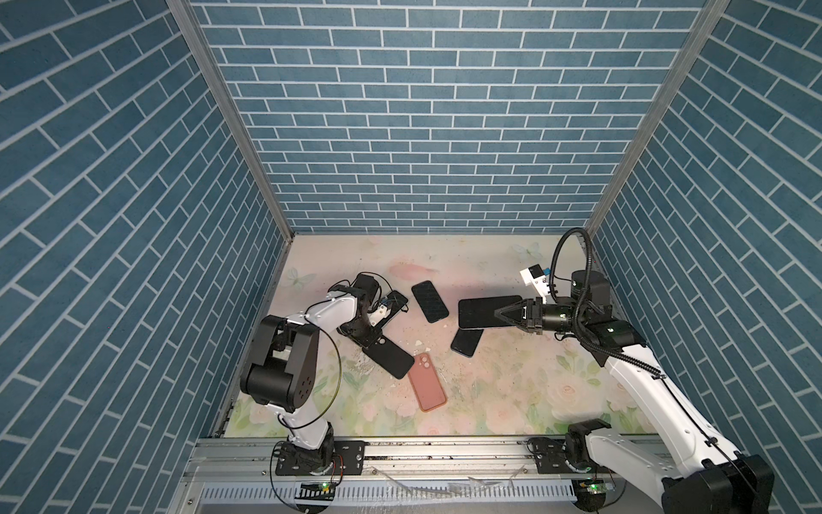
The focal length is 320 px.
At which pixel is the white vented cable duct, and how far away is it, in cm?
(541, 491), 71.4 cm
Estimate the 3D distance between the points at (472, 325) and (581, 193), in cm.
73.2
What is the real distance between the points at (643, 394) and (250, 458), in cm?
85.3
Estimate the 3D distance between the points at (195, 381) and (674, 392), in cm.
97.5
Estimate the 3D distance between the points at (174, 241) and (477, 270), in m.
0.859
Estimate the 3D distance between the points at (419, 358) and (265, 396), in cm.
49.5
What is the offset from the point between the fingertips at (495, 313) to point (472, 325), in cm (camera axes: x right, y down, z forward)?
-5.1, 2.8, 0.7
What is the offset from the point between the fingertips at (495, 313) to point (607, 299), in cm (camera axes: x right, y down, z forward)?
18.3, -4.5, -12.0
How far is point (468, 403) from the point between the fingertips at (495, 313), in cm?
29.5
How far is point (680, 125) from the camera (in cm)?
82.6
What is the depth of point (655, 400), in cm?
46.3
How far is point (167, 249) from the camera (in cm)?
68.3
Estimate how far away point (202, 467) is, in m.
0.743
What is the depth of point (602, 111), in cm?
90.7
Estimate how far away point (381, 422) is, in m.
0.810
